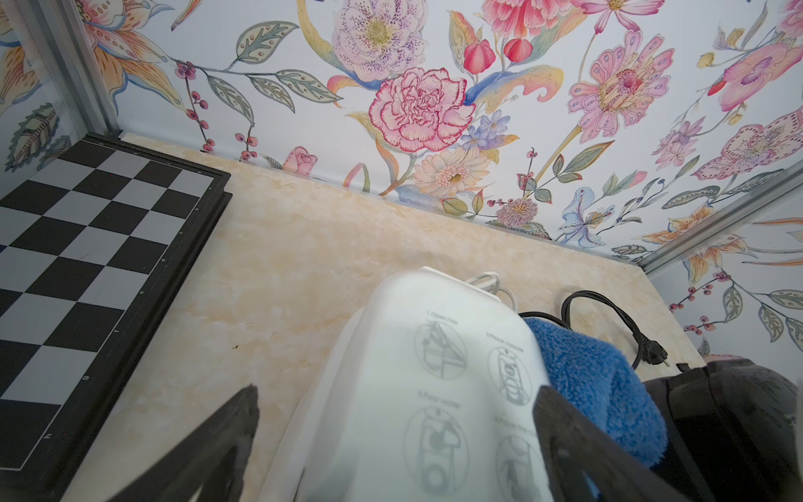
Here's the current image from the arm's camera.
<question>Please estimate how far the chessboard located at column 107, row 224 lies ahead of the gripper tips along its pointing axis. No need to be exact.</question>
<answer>About 20 cm</answer>
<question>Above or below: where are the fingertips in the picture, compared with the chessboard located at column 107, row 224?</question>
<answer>Below</answer>
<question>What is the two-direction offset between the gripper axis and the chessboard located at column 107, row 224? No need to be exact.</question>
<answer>Left by 29 cm, then down by 2 cm</answer>
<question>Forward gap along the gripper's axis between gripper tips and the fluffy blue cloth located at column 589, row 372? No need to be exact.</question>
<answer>About 3 cm</answer>
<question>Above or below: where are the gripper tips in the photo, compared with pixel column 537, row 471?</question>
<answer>Above</answer>
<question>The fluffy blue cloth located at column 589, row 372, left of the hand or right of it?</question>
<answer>Right</answer>
